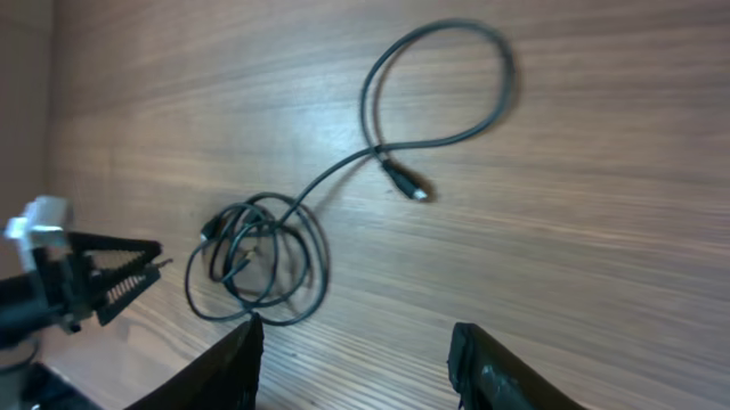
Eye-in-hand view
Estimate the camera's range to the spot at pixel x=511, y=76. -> 29.6 cm
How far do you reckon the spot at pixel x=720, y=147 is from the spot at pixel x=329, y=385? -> 38.2 cm
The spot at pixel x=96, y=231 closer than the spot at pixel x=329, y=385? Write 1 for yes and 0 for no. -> 0
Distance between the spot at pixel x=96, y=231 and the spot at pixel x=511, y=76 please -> 69.9 cm
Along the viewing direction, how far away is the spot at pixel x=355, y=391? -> 37.4 cm
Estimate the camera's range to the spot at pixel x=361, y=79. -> 36.8 cm
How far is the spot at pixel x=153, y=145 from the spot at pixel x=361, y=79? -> 36.5 cm
